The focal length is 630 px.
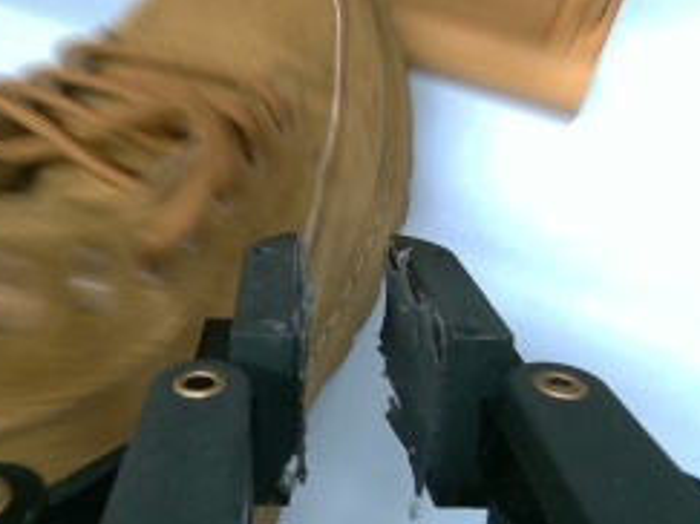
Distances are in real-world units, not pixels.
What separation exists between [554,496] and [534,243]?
0.550 feet

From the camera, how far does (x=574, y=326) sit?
0.209 metres

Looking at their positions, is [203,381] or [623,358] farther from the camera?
[623,358]

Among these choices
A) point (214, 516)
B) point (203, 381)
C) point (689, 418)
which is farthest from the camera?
point (689, 418)

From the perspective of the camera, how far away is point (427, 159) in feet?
0.772

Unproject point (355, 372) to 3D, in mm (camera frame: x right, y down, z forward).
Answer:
(1, 36, 208)

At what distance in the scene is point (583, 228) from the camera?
0.726ft

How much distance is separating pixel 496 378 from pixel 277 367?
0.027 metres

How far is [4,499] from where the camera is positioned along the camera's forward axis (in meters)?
0.055

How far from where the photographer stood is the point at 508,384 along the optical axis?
75mm

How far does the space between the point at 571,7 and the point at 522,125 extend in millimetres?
50

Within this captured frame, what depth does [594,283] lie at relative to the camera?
0.702 feet

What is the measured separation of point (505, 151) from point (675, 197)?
0.058 metres

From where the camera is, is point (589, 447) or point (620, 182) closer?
point (589, 447)

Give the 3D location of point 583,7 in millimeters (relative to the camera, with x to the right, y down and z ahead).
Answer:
(87, -96, 241)

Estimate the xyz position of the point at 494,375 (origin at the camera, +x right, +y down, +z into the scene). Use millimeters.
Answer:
(17, 14, 79)

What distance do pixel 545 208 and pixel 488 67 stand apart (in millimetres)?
58

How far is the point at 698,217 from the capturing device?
219 mm

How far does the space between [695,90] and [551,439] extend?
21.6cm

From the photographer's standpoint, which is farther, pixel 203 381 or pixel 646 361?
pixel 646 361

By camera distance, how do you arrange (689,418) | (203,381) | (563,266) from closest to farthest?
(203,381) → (689,418) → (563,266)

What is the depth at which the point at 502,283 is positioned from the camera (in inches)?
8.51

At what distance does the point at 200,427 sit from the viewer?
0.064m
